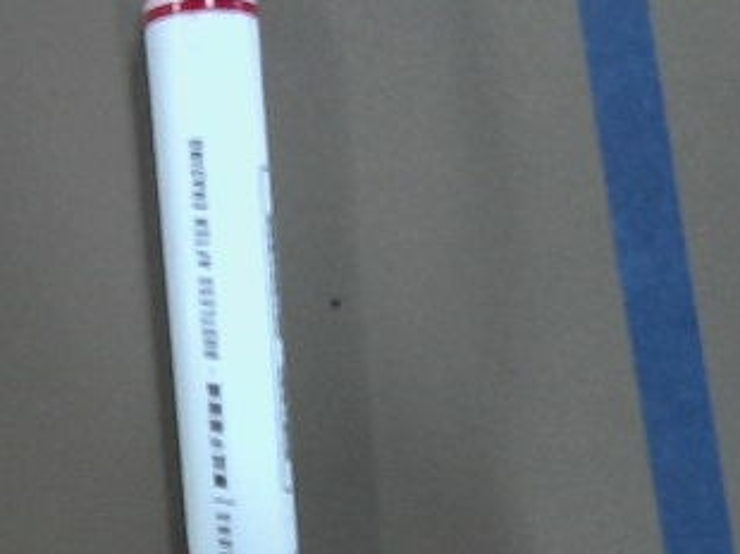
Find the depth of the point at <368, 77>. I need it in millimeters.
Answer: Approx. 164 mm
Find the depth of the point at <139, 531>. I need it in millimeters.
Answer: Approx. 159 mm
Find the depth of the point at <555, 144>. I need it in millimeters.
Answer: Approx. 166 mm
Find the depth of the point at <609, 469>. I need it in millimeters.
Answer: Approx. 166 mm
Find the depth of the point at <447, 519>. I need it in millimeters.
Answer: Approx. 163 mm
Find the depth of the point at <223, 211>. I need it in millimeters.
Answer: Approx. 146 mm
